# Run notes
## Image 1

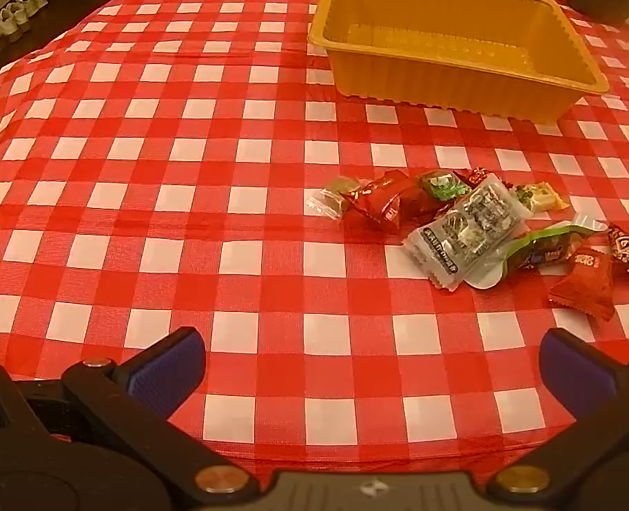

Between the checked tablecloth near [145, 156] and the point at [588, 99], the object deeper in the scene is the point at [588, 99].
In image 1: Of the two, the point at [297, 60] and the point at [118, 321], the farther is the point at [297, 60].
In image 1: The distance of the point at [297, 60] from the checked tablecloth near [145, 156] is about 8 inches.
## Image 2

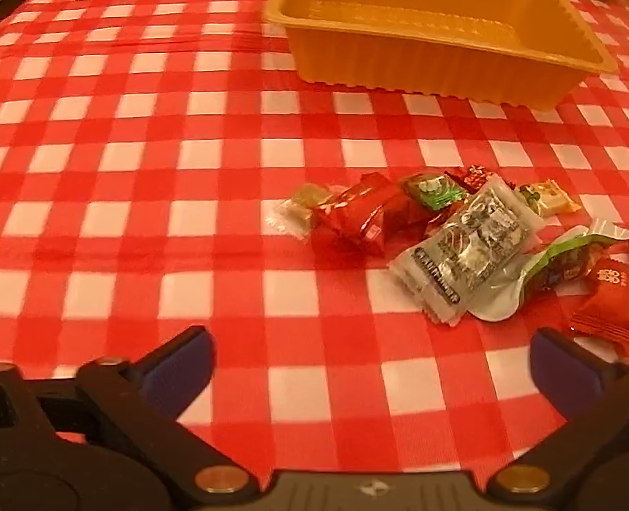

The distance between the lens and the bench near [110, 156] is 13 inches.
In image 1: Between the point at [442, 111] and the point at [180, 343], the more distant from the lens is the point at [442, 111].
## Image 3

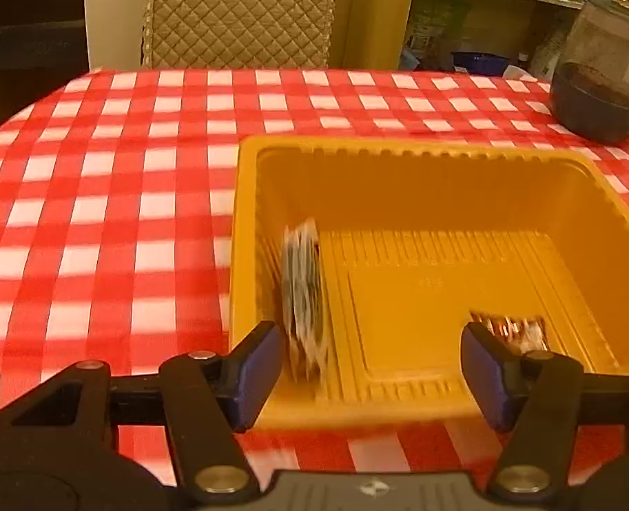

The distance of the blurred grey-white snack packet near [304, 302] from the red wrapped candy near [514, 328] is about 5 inches.
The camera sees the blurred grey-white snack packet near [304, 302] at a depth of 11 inches.
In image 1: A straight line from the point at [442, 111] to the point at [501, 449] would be 12 inches long.
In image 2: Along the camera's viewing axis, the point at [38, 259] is 11 inches out.
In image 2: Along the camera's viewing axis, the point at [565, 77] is 14 inches out.
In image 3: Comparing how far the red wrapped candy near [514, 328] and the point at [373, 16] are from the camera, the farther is the point at [373, 16].
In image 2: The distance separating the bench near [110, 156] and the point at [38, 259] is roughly 4 inches.
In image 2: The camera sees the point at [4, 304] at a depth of 10 inches.
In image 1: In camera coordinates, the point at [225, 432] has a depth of 11 inches.
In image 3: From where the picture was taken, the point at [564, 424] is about 3 inches away.
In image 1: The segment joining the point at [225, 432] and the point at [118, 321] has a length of 4 inches.
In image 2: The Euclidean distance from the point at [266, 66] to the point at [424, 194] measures 8 inches.
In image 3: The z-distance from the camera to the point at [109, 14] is 47 inches.
